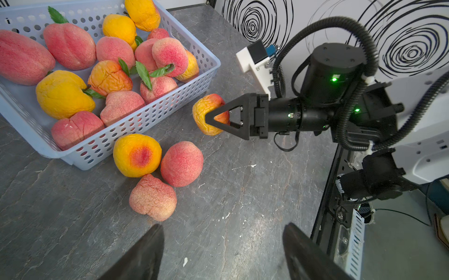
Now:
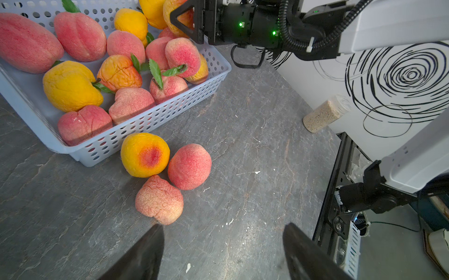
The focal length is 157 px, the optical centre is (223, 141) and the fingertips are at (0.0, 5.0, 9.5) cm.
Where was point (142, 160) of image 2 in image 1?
[133, 160]
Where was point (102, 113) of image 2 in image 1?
[93, 117]
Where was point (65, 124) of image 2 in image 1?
[57, 130]
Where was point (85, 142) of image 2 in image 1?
[76, 146]
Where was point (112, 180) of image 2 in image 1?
[108, 182]
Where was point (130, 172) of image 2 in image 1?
[123, 173]
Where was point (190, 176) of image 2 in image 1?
[181, 172]
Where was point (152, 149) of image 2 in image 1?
[142, 149]
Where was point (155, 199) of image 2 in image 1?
[147, 197]
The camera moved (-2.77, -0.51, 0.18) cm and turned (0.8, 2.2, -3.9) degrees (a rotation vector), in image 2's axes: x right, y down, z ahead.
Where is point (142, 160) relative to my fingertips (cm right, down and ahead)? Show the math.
Match in image 1: (133, 160)
Lens distortion: small
Without the rotation = (133, 160) rotated by (-0.8, -2.2, 3.9) degrees = (123, 156)
Parallax in x = 123 - 142 = -19 px
Pixels from centre = 123 - 223 = -100 px
Depth = (focal length · move right - pixels from centre · move ahead) / parallax = (157 · (-2.77) - (-100) · 0.18) / (-19) = (-434.89 - (-18)) / (-19) = -416.89 / (-19) = 21.9 cm
Right of the camera ≈ -11.2 cm
Down from the camera ≈ 2.5 cm
From the fingertips = (right, down, depth) - fingertips = (-11.2, 2.5, 21.9) - (0.0, 5.0, 9.5) = (-11.2, -2.5, 12.4) cm
Would closing now pinch that exact spot? no
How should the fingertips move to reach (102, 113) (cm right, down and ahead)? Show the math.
Match in image 1: (93, 117)
Lens distortion: small
Without the rotation = (93, 117) rotated by (-0.8, -2.2, 3.9) degrees = (85, 109)
Parallax in x = 85 - 102 = -17 px
Pixels from centre = 85 - 223 = -138 px
Depth = (focal length · move right - pixels from centre · move ahead) / parallax = (157 · (-2.77) - (-138) · 0.18) / (-17) = (-434.89 - (-24.84)) / (-17) = -410.05 / (-17) = 24.1 cm
Right of the camera ≈ -18.5 cm
Down from the camera ≈ -4.1 cm
From the fingertips = (right, down, depth) - fingertips = (-18.5, -4.1, 24.1) - (0.0, 5.0, 9.5) = (-18.5, -9.1, 14.6) cm
Would closing now pinch that exact spot? no
